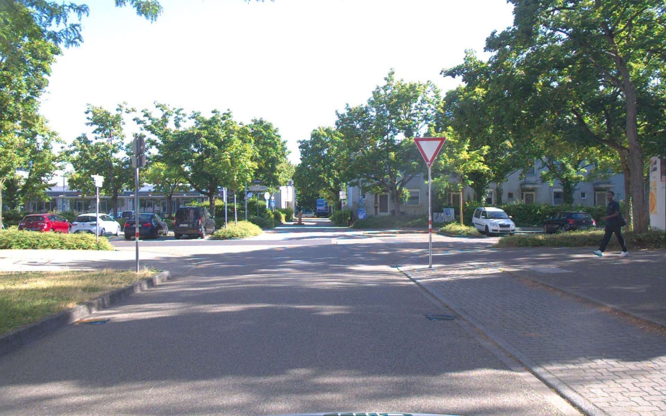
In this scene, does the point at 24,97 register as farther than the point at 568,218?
No

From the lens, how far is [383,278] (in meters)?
12.6

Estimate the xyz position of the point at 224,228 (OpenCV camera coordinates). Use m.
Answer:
(-6.70, 1.34, 32.98)

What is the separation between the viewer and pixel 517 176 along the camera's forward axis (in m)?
52.5

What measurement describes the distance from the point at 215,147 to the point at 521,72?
82.1 feet

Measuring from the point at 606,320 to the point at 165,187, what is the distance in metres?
58.0

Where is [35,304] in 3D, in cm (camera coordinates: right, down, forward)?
(-452, 143, 836)

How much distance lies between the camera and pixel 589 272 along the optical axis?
11402 millimetres

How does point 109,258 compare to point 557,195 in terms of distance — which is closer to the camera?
point 109,258

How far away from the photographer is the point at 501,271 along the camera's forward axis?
40.7 ft

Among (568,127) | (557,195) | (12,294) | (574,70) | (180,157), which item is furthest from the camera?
(557,195)

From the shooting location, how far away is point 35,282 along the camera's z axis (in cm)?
1113

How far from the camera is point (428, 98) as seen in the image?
42016 mm

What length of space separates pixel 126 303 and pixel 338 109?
3301 centimetres

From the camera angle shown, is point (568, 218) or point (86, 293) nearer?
point (86, 293)

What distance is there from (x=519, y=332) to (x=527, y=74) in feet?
42.3

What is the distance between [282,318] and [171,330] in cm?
155

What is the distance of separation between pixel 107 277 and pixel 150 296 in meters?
2.09

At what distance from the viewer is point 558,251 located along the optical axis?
1661 cm

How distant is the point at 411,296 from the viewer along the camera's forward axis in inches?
393

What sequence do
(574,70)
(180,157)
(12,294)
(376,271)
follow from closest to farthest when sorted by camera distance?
(12,294), (376,271), (574,70), (180,157)

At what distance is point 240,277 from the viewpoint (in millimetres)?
12954

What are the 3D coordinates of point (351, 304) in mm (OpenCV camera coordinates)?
(210, 1560, 9178)
